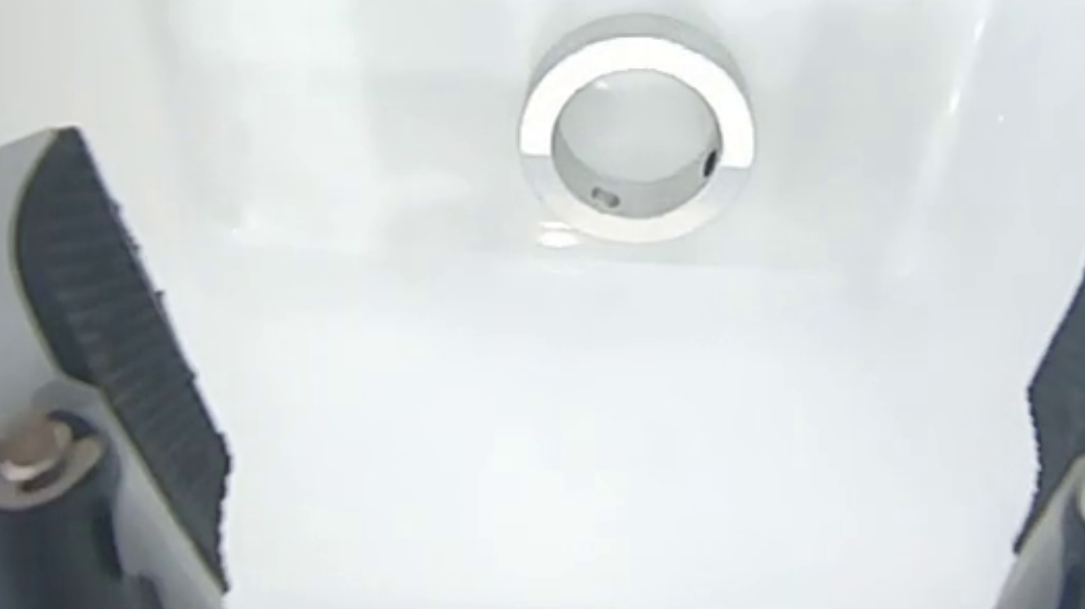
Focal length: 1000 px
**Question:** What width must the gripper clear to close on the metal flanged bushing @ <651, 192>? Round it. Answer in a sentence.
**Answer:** The breadth of the metal flanged bushing @ <651, 192> is about 5 cm.

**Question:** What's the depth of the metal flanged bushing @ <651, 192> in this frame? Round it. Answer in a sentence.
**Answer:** Along the camera's viewing axis, the metal flanged bushing @ <651, 192> is 22 cm out.

